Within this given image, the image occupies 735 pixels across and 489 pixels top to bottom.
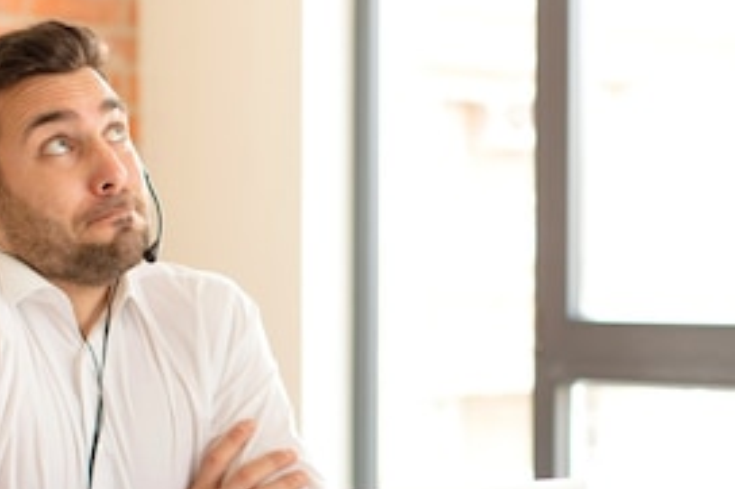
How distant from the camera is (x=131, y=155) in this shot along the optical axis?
111 inches

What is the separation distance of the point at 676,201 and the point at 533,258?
37 cm

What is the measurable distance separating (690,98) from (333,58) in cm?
75

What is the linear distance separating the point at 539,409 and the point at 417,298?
563 mm

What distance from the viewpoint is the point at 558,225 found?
422 cm

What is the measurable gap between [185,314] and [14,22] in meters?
2.01

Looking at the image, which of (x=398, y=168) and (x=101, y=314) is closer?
(x=101, y=314)

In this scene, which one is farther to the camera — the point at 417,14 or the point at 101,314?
the point at 417,14

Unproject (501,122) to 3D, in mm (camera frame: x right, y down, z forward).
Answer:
(284, -258, 4678)

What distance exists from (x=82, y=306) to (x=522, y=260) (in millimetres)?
1981

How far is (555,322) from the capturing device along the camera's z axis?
422 cm

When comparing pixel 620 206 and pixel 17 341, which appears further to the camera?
pixel 620 206

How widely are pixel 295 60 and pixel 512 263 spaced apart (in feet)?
2.05

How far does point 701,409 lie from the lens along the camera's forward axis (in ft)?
14.4

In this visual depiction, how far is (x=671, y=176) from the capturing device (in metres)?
4.46

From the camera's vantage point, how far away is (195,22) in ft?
15.7

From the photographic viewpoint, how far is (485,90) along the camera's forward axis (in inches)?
185

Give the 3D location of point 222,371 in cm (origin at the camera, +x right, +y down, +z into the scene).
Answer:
(-18, 16, 282)

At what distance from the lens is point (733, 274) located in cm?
442

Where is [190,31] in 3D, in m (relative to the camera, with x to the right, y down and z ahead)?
(-0.38, -0.46, 4.80)

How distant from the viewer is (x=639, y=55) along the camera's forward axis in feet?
14.5
